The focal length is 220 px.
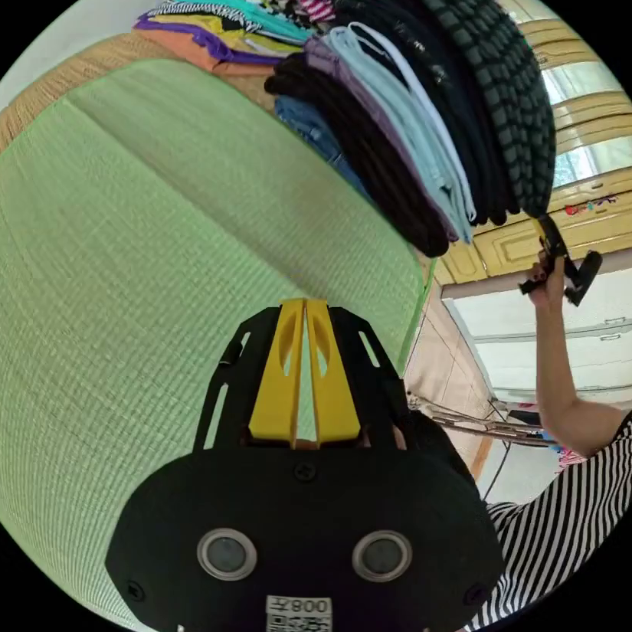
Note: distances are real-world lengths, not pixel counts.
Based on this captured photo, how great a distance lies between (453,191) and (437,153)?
66mm

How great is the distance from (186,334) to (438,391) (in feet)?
5.803

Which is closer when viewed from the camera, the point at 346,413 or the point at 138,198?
the point at 346,413

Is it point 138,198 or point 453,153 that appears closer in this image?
point 138,198

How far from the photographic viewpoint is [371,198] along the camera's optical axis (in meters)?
0.314

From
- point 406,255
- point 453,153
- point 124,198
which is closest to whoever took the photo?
point 124,198

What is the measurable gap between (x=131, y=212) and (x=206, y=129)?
0.152 meters

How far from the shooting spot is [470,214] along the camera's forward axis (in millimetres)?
280

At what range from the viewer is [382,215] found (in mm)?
329

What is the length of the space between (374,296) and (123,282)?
0.300 meters

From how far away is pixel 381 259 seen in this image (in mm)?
314

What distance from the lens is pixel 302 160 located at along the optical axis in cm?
26.0

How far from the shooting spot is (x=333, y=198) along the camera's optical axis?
0.921ft

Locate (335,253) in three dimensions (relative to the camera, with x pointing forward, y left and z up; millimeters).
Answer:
(272, -26, 81)

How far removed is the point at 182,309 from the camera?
178mm

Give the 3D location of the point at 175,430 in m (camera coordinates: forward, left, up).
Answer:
(0.163, 0.132, -0.111)

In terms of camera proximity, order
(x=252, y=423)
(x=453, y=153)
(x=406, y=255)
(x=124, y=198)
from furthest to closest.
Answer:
(x=406, y=255) → (x=453, y=153) → (x=124, y=198) → (x=252, y=423)

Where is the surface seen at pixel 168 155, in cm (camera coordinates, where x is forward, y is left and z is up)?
(17.1, 16.9, 18.6)

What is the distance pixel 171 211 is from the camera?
174 millimetres

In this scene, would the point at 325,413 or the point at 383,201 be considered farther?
the point at 383,201

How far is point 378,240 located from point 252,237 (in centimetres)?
19.5

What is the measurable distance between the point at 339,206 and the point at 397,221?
0.368 feet

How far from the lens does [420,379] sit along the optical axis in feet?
4.365
